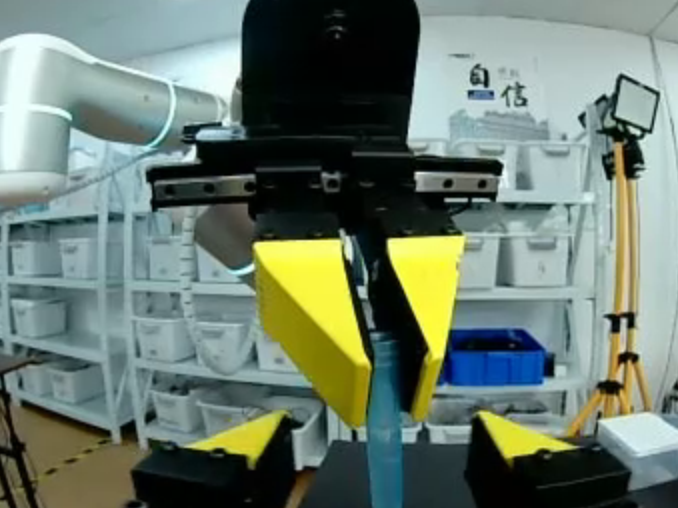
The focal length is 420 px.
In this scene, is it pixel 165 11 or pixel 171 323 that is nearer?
pixel 171 323

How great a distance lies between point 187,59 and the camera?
270.6 cm

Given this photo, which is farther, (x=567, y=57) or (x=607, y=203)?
(x=567, y=57)

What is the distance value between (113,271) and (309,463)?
1592 millimetres

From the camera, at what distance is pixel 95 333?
2681 millimetres

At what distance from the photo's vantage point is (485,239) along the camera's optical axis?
64.40 inches

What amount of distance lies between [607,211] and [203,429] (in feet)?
7.561

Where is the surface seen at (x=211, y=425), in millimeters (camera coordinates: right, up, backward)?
(-672, -861, -1966)

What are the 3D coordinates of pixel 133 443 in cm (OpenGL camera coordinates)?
(-125.6, -109.9, -211.7)

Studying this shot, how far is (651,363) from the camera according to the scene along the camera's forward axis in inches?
77.46

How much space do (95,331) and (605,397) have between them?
3.158 meters

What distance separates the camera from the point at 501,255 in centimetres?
171.4

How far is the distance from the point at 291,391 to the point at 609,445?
1904 mm

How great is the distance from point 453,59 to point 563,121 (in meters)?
0.761

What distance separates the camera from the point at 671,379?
1927 mm

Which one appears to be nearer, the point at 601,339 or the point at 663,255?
the point at 601,339

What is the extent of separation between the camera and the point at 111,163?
215.3cm

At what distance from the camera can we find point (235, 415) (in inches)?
75.25

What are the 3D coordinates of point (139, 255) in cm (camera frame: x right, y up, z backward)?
(-123.7, 0.1, -239.8)

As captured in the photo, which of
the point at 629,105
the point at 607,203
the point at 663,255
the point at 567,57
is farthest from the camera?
the point at 567,57

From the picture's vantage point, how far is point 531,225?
1.625 meters

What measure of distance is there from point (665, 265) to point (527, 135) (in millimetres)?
1173

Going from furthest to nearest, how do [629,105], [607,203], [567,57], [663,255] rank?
[567,57] → [663,255] → [607,203] → [629,105]
